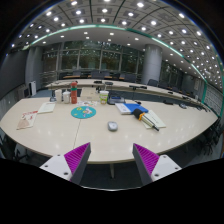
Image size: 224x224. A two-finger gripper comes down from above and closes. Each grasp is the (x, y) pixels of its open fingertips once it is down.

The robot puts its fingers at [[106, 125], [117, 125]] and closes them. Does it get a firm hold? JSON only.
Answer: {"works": true}

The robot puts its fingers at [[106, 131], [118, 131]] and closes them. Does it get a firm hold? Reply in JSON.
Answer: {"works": false, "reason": "slips"}

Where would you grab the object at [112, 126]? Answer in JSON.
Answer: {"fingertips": [[106, 127], [118, 127]]}

